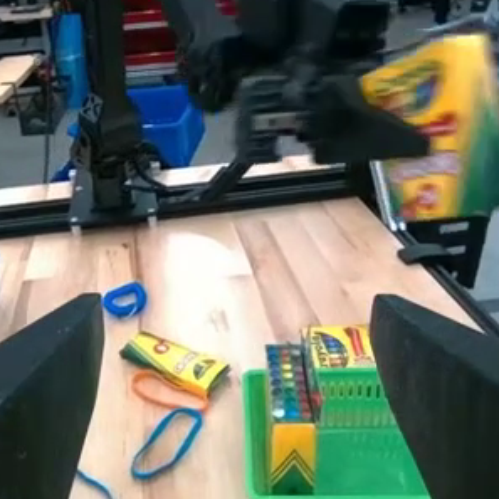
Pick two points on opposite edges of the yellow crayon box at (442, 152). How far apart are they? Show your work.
Real size ≈ 9.8 cm
Opposite edges: (425, 45), (453, 218)
Size in pixels = √((453 - 425)² + (218 - 45)²) = 175 px
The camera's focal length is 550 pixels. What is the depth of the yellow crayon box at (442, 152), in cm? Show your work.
Distance = focal length · real size / size in pixels = 550 · 9.8 / 175 = 30.8 cm
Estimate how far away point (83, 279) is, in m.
0.661
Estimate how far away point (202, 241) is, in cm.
72.3
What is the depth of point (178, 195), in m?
0.810
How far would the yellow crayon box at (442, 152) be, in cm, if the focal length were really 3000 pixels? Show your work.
Distance = focal length · real size / size in pixels = 3000 · 9.8 / 175 = 168.0 cm
